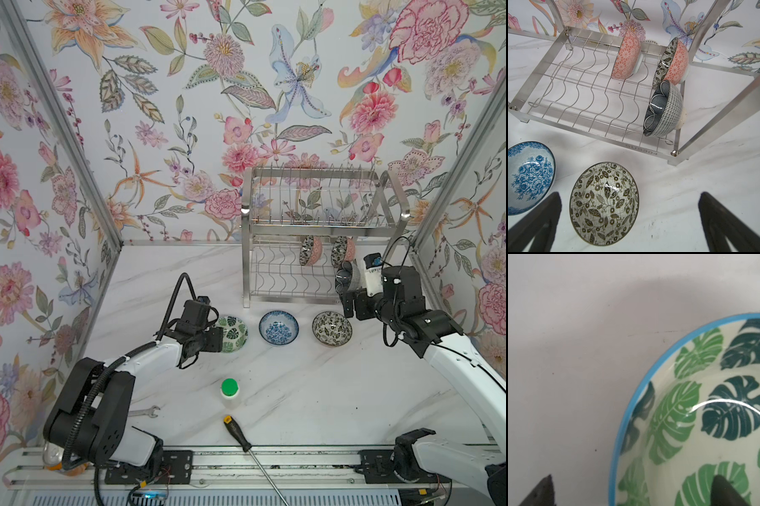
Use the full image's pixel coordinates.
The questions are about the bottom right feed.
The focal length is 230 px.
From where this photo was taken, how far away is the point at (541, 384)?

131 millimeters

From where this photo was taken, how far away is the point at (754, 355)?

108 millimeters

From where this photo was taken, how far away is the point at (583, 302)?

135 millimeters

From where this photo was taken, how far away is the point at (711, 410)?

133 millimeters

